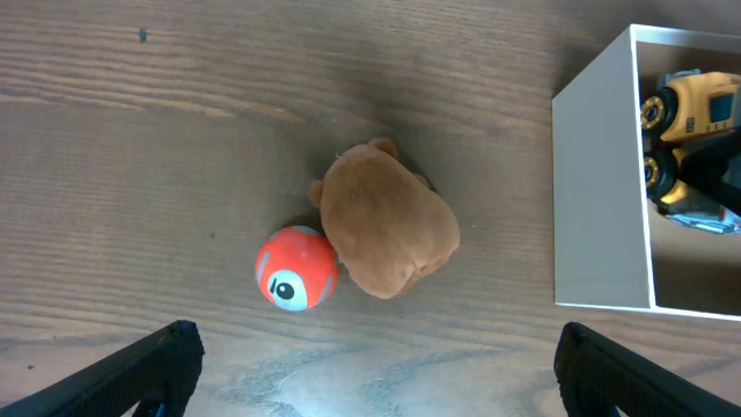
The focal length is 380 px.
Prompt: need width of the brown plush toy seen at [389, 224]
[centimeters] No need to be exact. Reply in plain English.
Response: Measured across, the brown plush toy seen at [389, 224] comes to 7 centimeters.

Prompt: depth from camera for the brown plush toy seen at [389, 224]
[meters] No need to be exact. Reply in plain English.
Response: In camera coordinates, the brown plush toy seen at [389, 224] has a depth of 0.23 meters.

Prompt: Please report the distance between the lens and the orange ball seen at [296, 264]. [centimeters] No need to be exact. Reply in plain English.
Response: The estimated depth of the orange ball seen at [296, 264] from the camera is 25 centimeters.

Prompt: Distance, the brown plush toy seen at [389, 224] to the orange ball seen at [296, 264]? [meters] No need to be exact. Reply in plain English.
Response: The brown plush toy seen at [389, 224] and the orange ball seen at [296, 264] are 0.07 meters apart.

